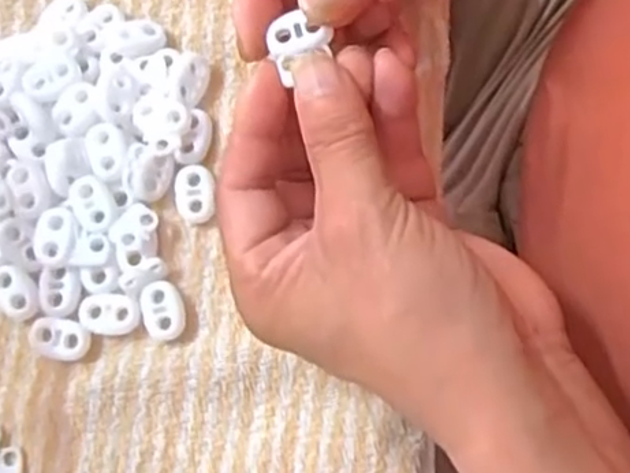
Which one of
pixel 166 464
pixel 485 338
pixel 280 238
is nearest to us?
pixel 485 338

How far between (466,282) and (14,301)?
174mm

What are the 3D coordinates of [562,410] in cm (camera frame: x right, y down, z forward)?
(7.2, 5.1, 23.3)

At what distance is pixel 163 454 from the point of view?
300mm

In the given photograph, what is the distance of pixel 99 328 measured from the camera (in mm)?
304

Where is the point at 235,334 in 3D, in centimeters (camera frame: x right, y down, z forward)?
(-3.0, 3.7, 30.5)

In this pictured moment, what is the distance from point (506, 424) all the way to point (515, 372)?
0.015m

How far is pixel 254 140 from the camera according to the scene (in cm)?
26.5

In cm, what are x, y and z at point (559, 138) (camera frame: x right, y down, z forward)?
(9.2, -3.7, 30.1)

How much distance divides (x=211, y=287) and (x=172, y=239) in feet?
0.080

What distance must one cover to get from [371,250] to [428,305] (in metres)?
0.022

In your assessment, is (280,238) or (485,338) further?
(280,238)

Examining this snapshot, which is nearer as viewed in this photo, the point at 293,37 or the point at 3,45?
the point at 293,37

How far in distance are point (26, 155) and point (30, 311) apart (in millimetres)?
60

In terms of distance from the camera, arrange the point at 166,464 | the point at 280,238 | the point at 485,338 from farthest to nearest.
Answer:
the point at 166,464, the point at 280,238, the point at 485,338

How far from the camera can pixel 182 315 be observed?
0.993 feet

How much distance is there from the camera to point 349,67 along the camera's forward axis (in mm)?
262

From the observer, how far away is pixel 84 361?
306 mm

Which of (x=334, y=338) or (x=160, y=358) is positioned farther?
(x=160, y=358)

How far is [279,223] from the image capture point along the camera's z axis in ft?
0.872

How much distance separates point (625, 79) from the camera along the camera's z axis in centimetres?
27.1

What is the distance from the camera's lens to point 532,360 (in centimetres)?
23.2

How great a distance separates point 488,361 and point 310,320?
2.18 inches
